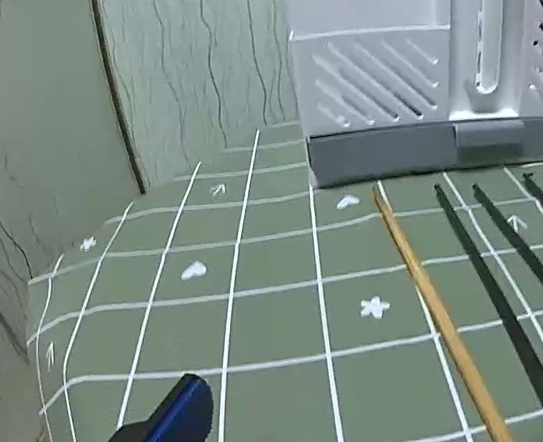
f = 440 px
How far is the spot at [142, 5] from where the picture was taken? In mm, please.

719

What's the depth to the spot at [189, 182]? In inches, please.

14.2

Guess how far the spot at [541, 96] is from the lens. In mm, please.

267

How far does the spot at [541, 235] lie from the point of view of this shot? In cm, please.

22.1

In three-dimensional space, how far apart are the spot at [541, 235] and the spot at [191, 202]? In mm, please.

245

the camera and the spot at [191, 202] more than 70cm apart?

No

